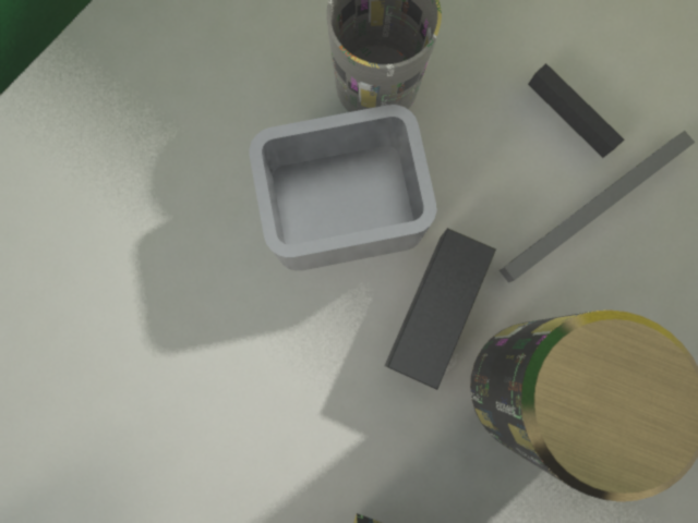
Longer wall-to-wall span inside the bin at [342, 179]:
7.6 cm
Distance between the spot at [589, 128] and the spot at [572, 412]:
18.9 cm
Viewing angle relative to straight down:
9°
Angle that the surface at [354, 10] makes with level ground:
88°
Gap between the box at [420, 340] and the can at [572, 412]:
1.7 cm
